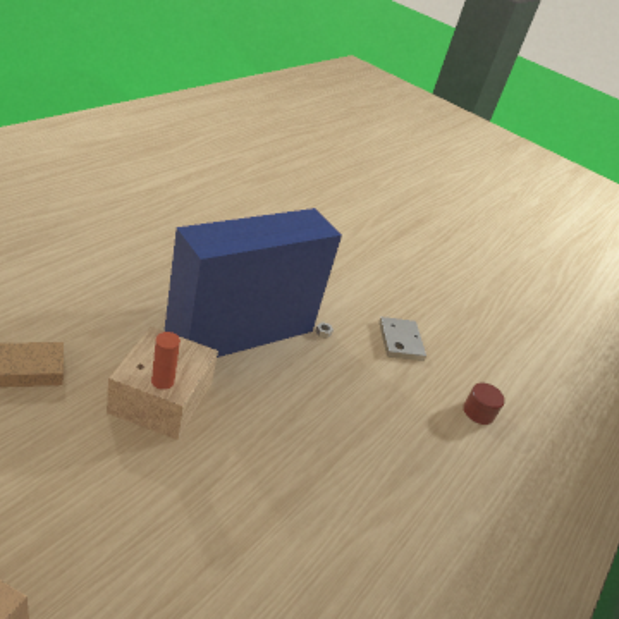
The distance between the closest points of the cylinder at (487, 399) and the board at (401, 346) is 7.8 cm.
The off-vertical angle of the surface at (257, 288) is 0 degrees.
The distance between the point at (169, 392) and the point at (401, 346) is 33.7 cm.
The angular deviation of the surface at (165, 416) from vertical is 0 degrees.
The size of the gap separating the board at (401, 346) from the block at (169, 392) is 23.8 cm.
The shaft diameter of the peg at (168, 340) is 2.3 cm.
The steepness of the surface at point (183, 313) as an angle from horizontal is 90 degrees.
